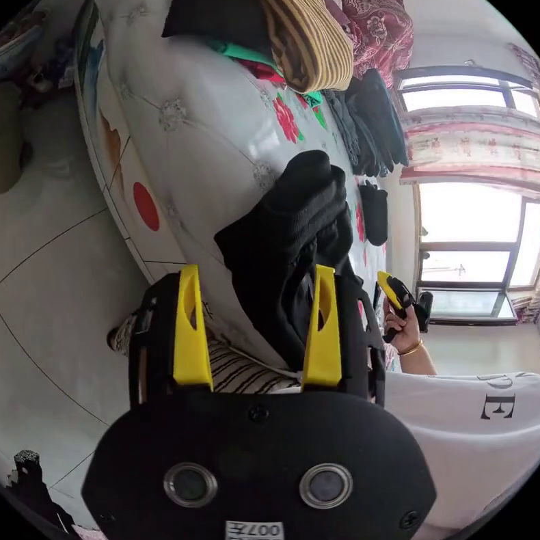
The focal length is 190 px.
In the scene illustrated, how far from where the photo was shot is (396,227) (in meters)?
1.851

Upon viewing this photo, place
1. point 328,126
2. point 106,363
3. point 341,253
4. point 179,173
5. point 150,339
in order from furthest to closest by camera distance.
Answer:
1. point 106,363
2. point 328,126
3. point 341,253
4. point 179,173
5. point 150,339

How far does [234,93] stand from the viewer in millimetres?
152

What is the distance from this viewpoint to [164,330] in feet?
0.237

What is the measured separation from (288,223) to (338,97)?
0.648 m

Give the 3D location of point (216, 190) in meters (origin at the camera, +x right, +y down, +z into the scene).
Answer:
(-0.052, -0.078, 0.173)

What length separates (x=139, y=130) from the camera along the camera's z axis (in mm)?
155

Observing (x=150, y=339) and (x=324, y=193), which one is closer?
(x=150, y=339)

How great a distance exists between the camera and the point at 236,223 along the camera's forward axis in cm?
16.8

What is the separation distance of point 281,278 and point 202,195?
0.113 metres

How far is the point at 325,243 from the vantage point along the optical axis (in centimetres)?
23.3

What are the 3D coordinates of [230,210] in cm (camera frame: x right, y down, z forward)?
(-3.9, -5.9, 18.4)

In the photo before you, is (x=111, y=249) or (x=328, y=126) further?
(x=111, y=249)

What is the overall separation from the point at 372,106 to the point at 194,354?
783 mm

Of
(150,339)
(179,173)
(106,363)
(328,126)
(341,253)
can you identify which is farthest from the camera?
(106,363)

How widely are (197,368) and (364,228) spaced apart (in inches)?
33.16

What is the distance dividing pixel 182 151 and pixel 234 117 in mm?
64

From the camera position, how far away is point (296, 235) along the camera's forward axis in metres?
0.154

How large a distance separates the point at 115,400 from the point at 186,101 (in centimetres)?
109.8

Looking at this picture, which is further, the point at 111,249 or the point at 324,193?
the point at 111,249

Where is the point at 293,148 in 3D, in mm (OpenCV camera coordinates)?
(37, -183, 256)

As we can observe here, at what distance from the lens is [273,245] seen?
156 mm

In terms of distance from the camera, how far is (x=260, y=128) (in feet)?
0.604
